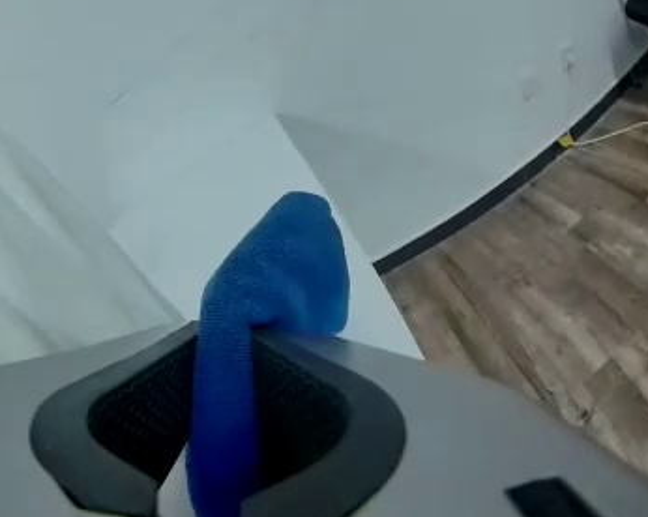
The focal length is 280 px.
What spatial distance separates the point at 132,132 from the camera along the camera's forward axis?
0.628 meters

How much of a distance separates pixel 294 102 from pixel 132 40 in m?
0.494

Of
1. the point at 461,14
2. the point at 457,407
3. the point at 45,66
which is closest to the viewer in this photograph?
the point at 457,407

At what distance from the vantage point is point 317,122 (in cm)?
76.2

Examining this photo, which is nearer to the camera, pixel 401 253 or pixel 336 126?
pixel 336 126

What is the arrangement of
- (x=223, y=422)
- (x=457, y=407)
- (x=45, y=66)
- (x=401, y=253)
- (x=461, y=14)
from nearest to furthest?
1. (x=457, y=407)
2. (x=223, y=422)
3. (x=45, y=66)
4. (x=461, y=14)
5. (x=401, y=253)

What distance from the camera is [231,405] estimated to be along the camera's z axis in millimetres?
100

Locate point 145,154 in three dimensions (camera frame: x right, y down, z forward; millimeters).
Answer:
(-519, -291, 680)

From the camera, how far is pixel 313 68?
26.08 inches

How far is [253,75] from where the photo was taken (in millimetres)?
632

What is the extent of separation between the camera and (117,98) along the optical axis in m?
0.556

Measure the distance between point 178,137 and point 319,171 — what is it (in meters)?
0.443

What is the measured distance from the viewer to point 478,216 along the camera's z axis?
1156mm

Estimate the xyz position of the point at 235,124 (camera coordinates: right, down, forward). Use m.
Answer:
(-0.237, -0.370, 0.702)

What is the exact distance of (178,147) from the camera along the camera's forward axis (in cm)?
69.6

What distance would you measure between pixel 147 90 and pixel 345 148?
61.6cm

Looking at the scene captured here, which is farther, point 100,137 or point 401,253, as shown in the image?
point 401,253

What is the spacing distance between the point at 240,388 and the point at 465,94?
1034 mm

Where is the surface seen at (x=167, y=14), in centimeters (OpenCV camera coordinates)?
(-36.6, -61.3, 46.5)

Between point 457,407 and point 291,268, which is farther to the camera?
point 291,268

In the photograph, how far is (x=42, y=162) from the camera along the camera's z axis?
1.923 feet

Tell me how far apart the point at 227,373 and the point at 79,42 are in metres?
0.918

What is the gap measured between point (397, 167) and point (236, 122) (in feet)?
1.772
